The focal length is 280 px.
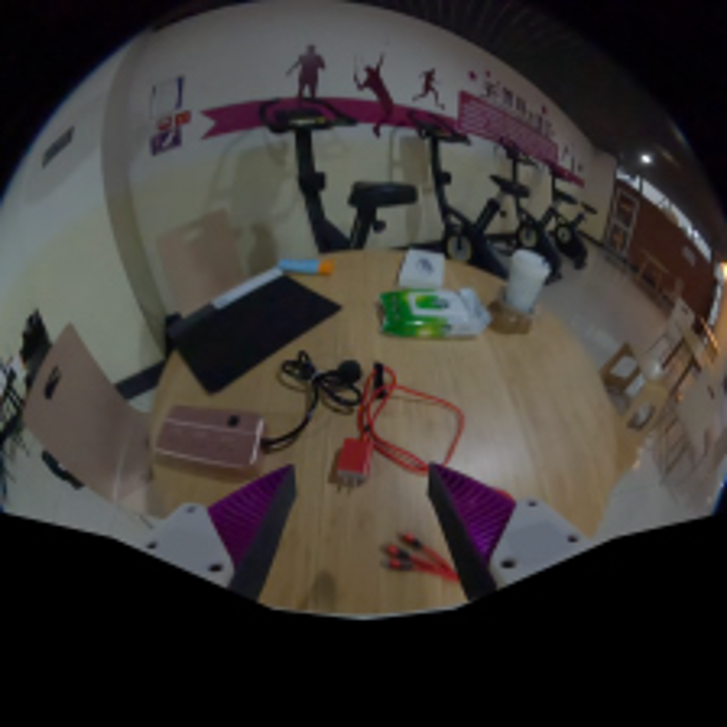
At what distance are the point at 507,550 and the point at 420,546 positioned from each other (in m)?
0.247

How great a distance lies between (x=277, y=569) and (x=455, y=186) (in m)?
3.101

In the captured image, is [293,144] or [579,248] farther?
[579,248]

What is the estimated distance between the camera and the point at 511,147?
6.591 ft

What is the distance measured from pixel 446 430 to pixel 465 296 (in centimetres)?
30.7

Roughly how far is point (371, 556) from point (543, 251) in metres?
3.283

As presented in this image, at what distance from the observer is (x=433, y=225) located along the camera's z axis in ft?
8.389

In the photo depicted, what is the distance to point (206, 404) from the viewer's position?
397 millimetres

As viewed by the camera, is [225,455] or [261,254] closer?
[225,455]

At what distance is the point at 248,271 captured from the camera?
188.0 centimetres

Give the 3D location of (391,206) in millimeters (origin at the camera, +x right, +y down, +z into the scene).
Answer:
(106, -607, 983)

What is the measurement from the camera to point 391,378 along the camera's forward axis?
45.3 cm

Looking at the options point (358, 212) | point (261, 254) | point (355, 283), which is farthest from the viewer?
point (261, 254)

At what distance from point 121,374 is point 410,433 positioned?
1763mm

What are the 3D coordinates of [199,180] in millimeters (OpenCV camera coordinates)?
(-1017, -1128, 1248)

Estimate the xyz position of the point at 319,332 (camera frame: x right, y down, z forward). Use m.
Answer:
(-0.083, -0.055, 0.526)

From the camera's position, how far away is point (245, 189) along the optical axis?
1.475 m

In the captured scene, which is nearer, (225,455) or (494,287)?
(225,455)

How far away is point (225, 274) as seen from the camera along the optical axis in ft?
4.098

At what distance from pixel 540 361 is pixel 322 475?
461 mm

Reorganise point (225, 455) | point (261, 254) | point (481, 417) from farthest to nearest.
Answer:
point (261, 254), point (481, 417), point (225, 455)

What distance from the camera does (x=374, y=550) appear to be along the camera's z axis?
26.8cm

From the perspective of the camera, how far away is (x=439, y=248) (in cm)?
274.2
